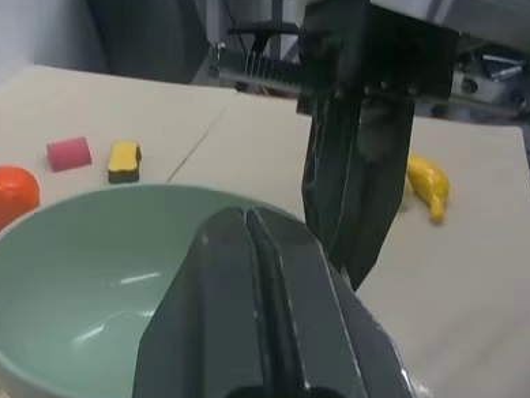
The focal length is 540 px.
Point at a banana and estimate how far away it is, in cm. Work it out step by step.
Location: (428, 177)
Edge pixels: (416, 194), (446, 176)
Span in the image = sqrt((446 - 416)^2 + (194 - 176)^2) = 35 px
Physical span ≈ 3.6 cm
Depth = focal length * physical span / span in the image = 540 * 3.6 / 35 = 55.5 cm
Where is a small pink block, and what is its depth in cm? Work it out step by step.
Location: (70, 153)
Edge pixels: (48, 159), (89, 149)
Span in the image = sqrt((89 - 48)^2 + (159 - 149)^2) = 42 px
Physical span ≈ 5.0 cm
Depth = focal length * physical span / span in the image = 540 * 5.0 / 42 = 64.3 cm
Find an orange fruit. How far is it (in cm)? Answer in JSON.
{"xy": [7, 191], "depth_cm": 50.4}
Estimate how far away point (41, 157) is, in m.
0.695
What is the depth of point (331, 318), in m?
0.064
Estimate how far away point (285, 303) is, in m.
0.065
